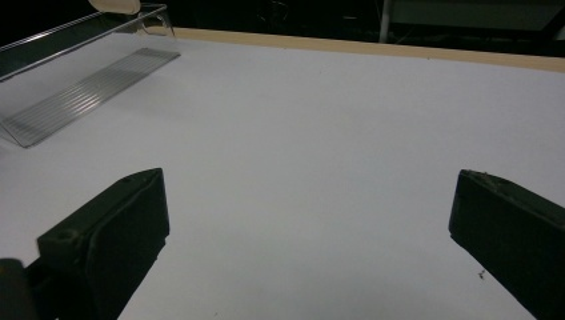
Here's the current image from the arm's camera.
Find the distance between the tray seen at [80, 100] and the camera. 0.378 metres
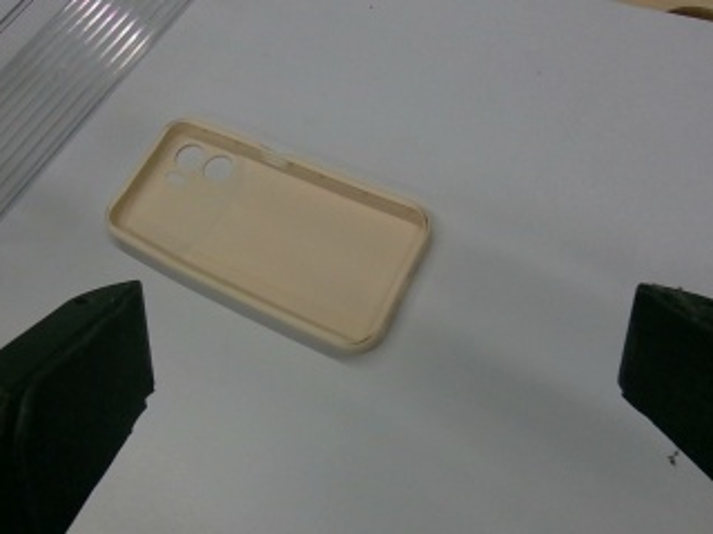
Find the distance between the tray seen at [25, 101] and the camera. 0.316 metres
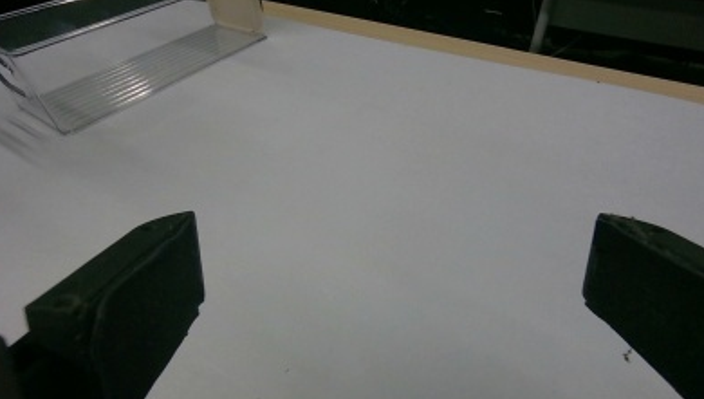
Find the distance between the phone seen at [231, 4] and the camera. 0.459 metres
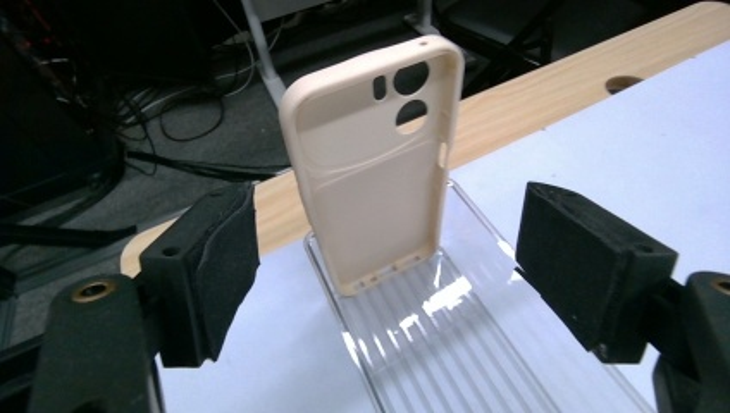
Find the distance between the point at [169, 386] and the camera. 0.237 metres
